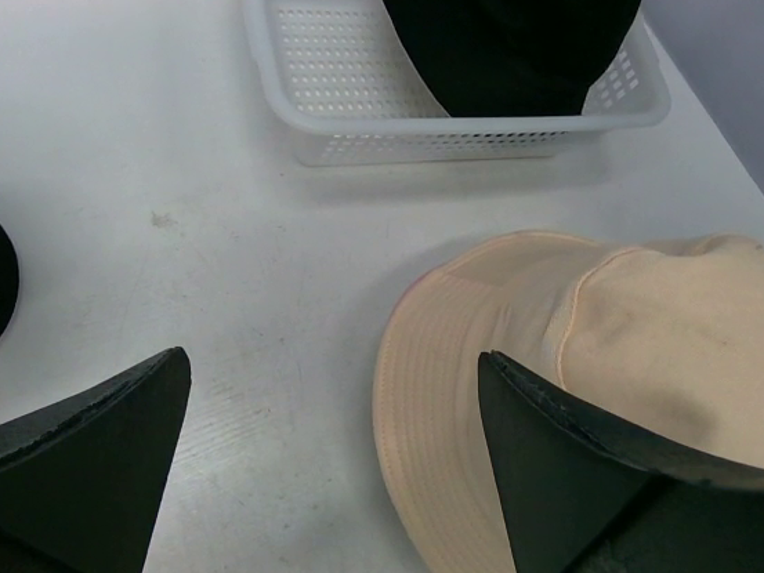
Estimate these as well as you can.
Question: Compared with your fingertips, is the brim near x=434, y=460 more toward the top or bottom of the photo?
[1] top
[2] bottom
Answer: 2

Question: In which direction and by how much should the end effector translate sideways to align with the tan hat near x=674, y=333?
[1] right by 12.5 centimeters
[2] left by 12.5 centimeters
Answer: 1

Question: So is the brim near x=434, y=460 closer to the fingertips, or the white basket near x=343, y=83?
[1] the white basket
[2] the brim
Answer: 2

